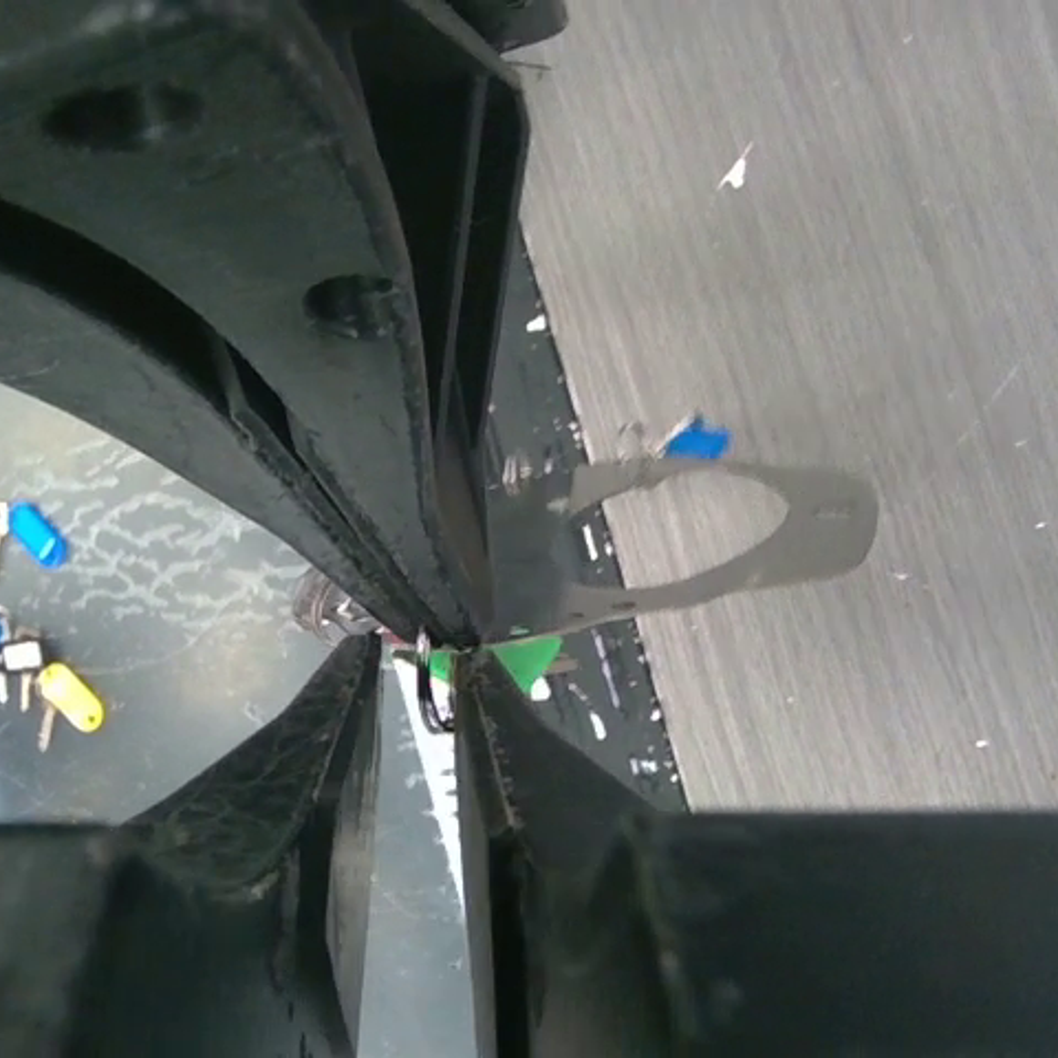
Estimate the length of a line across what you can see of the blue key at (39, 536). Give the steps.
Physical size ≈ 4.9 cm
Edge pixels: (11, 506), (63, 563)
Size in pixels = √((63 − 11)² + (563 − 506)²) = 77 px
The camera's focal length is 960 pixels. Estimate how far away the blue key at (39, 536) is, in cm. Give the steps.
Distance = focal length × physical size ÷ size in pixels = 960 × 4.9 ÷ 77 = 61.1 cm
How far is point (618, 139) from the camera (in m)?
0.441
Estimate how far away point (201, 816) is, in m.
0.079
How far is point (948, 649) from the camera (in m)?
0.405
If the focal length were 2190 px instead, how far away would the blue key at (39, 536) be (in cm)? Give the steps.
Distance = focal length × physical size ÷ size in pixels = 2190 × 4.9 ÷ 77 = 139.4 cm
